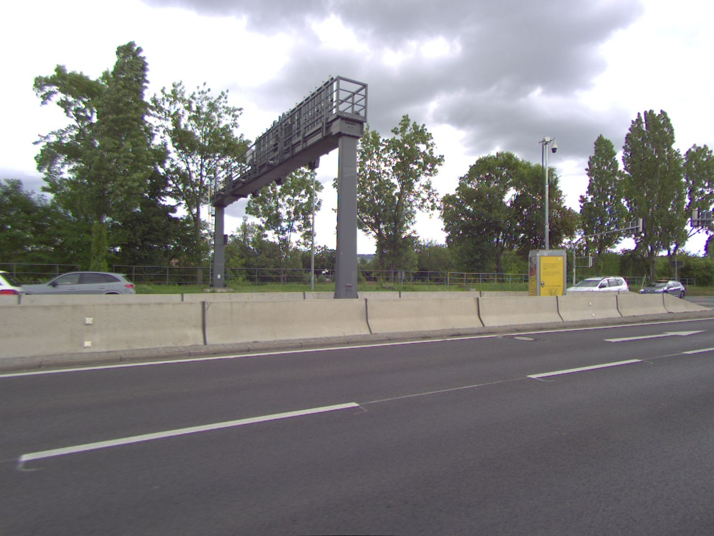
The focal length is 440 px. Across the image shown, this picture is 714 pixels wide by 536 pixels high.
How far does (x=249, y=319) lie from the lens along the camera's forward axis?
8361 mm

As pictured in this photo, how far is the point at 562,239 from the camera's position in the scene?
50.7 m

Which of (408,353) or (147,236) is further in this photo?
(147,236)

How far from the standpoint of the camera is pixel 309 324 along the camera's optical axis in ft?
29.4

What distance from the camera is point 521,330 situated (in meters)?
11.0

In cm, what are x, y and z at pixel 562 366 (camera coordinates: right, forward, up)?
(326, 700, -150)

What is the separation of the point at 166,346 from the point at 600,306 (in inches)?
540

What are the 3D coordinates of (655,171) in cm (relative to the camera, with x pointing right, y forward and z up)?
(3534, 5247, 1092)

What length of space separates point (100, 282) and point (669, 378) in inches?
737

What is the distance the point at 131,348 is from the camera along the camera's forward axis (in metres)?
7.13

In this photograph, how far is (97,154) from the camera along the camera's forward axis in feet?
74.3

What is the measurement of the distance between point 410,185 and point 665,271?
46982 millimetres

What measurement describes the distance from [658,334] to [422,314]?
5.92 metres

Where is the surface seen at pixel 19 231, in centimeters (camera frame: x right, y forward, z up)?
(-2002, 2588, 207)

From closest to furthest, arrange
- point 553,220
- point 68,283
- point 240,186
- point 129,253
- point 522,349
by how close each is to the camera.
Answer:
point 522,349 → point 68,283 → point 240,186 → point 129,253 → point 553,220

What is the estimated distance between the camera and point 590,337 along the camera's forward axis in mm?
10051

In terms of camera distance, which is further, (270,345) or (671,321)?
(671,321)

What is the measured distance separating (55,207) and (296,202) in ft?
53.7

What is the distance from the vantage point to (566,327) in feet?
39.2

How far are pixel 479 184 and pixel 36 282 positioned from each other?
1527 inches

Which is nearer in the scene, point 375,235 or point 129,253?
point 129,253

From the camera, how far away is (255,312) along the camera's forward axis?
27.8 feet

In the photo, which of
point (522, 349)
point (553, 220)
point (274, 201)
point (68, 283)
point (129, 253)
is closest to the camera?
point (522, 349)
